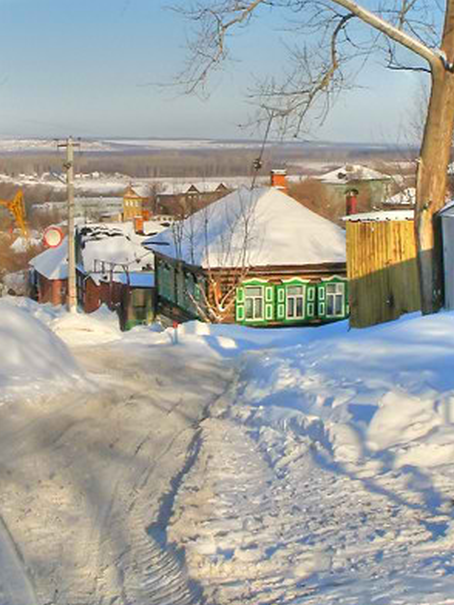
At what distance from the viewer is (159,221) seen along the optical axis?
78928 mm

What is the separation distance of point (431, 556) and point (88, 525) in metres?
2.69

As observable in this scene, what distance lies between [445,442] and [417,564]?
8.89 ft

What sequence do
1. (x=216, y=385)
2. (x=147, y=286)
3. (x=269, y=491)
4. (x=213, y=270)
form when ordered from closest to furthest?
(x=269, y=491) < (x=216, y=385) < (x=213, y=270) < (x=147, y=286)

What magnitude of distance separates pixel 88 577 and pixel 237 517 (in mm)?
1269

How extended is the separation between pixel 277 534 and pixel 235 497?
1.08 metres

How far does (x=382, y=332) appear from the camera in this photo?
16.8 meters

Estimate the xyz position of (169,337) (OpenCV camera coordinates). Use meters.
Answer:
(-1.10, 0.65, 20.55)

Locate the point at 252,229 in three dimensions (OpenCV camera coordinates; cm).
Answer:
(93, -268, 3859)

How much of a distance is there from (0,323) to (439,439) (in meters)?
6.67

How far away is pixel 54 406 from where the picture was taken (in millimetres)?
12038

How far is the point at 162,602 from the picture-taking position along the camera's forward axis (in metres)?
6.23

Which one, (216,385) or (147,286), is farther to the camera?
(147,286)

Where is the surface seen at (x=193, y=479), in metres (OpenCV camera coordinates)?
(-0.27, 1.44, 8.92)

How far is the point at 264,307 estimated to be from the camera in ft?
132

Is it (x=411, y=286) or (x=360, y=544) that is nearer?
(x=360, y=544)

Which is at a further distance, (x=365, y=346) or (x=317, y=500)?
(x=365, y=346)

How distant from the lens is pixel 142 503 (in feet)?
27.4

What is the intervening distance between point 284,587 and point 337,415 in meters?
4.58

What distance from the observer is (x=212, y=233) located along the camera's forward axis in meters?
39.0

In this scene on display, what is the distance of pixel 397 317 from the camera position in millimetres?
20899

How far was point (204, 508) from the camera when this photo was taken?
7.96 m

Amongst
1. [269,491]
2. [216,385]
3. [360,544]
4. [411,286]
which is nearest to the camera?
[360,544]
